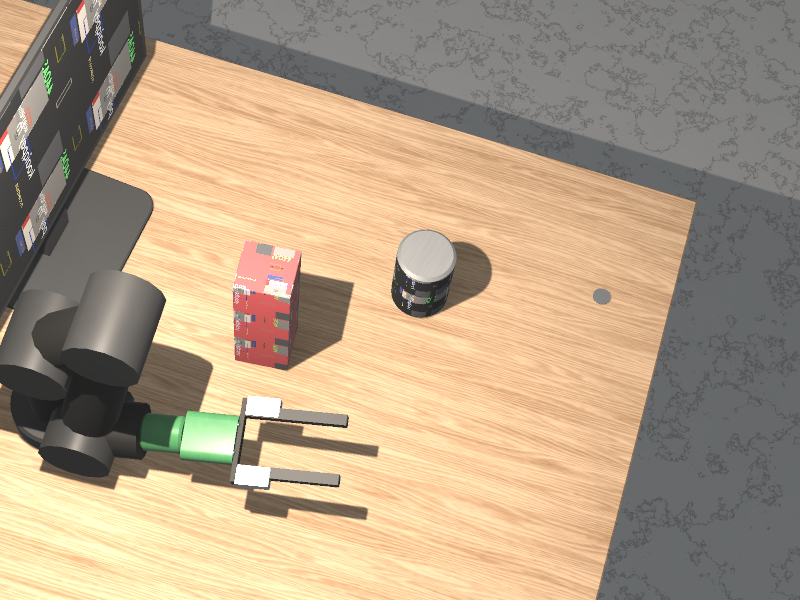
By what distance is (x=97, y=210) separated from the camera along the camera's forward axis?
82.81 inches

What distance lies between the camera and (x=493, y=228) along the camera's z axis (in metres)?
2.150

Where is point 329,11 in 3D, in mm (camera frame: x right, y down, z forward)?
(-148, -605, 3385)

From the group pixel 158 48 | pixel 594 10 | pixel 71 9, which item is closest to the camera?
pixel 71 9

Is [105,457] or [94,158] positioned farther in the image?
[94,158]

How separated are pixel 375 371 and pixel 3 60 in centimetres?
67.9

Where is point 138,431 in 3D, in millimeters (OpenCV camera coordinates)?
(-306, 154, 1886)

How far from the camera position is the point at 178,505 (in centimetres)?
194.6

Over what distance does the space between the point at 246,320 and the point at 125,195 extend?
30.8 cm

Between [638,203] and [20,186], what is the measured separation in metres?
0.831

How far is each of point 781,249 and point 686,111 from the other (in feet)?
1.175

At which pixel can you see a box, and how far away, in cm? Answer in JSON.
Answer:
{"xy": [266, 304], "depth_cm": 187.5}

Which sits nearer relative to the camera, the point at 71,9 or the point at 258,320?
the point at 71,9

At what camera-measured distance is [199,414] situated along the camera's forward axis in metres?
1.900

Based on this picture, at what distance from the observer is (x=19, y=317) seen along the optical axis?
1.790 meters

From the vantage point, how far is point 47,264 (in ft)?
6.770

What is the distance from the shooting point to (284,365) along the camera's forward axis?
2021mm

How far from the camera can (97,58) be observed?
193.5 cm
